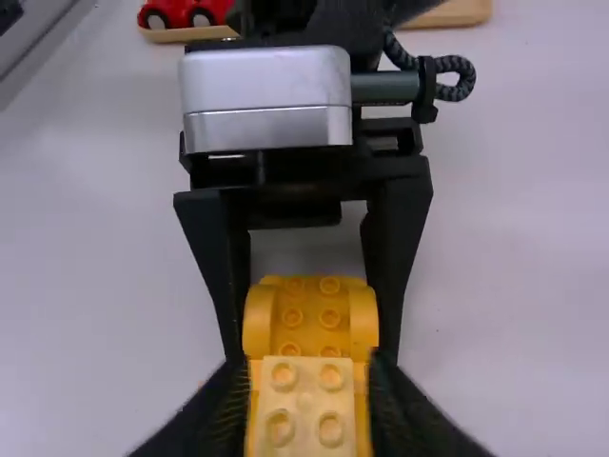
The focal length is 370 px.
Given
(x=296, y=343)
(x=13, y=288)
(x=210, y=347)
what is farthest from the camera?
(x=13, y=288)

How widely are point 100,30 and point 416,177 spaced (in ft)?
1.41

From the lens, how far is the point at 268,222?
195 millimetres

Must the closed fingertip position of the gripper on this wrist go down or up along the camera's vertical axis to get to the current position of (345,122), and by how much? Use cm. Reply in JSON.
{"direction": "up", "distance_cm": 6.5}

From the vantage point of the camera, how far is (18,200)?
0.24 m

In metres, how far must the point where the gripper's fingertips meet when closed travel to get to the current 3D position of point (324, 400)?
0.009

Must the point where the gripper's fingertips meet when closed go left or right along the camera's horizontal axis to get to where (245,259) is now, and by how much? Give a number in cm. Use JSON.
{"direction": "left", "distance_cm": 2.9}

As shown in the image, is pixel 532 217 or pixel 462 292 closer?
pixel 462 292

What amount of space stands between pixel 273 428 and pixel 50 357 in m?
0.14

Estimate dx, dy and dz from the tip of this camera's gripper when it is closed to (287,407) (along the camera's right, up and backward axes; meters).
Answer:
(-0.005, -0.007, 0.006)

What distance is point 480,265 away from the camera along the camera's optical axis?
19.8 centimetres

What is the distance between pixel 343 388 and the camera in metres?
0.09

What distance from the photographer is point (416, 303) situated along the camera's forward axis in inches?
7.31

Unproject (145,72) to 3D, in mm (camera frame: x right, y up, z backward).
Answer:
(-150, 149, -345)

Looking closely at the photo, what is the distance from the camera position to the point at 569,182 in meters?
0.23

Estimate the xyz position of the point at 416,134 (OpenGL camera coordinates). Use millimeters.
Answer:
(46, 40, -153)

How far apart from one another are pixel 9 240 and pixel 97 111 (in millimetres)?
134

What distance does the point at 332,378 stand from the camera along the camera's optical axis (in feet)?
0.30

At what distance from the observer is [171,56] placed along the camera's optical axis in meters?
0.36

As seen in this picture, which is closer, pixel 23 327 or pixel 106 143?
pixel 23 327

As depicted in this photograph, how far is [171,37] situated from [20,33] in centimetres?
15.4

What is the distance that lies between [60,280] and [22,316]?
2.4cm

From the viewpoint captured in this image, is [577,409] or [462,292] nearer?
[577,409]

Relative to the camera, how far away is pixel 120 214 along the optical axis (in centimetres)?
23.2

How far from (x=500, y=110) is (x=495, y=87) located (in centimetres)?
3.5

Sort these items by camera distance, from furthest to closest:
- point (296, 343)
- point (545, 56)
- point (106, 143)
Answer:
point (545, 56) > point (106, 143) > point (296, 343)

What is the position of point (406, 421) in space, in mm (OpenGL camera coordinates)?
(16, -31, -60)
